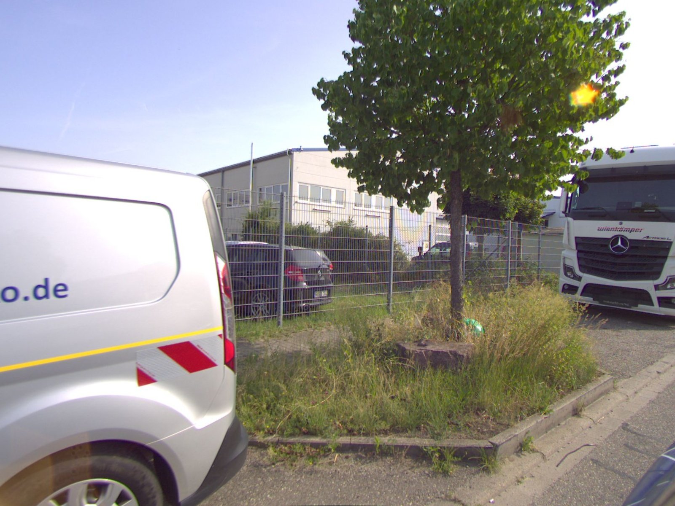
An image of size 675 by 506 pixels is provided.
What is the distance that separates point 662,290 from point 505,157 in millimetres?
6317

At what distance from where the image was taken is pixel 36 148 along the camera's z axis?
1.72 m

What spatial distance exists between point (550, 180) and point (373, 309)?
4.56 metres

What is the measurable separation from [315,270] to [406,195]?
7.37 ft

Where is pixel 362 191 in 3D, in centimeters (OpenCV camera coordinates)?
(34, -80, 564)

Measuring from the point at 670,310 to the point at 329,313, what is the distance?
6713mm

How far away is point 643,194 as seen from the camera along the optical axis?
8744 millimetres

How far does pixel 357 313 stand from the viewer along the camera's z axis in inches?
310

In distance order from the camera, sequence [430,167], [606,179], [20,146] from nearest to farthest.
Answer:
[20,146], [430,167], [606,179]

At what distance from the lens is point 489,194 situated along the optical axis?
4950mm

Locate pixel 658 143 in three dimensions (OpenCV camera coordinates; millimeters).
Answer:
(6798, -2228, 8815)

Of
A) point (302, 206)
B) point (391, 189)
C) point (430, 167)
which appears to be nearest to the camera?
point (430, 167)

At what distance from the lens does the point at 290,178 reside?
26838 millimetres

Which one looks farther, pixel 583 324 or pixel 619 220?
pixel 619 220

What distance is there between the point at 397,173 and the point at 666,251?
677 centimetres

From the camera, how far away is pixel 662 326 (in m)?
8.16

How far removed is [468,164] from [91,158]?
3586 millimetres

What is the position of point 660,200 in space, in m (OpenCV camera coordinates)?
(6.55, -1.01, 8.47)

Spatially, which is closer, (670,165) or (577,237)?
(670,165)

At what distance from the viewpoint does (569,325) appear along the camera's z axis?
25.3ft

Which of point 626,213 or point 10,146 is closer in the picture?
point 10,146

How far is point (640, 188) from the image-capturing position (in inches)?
340

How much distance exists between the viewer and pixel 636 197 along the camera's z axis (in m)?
8.83
